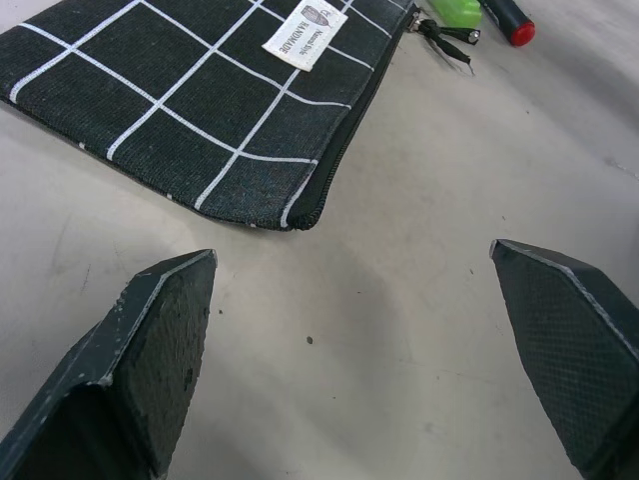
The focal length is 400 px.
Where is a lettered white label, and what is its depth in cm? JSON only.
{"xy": [304, 36], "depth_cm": 17.7}
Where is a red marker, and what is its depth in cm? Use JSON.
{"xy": [511, 22], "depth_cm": 26.8}
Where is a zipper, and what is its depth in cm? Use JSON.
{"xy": [370, 99], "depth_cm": 18.0}
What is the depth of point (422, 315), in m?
0.140
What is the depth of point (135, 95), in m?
0.130
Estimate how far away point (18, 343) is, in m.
0.096
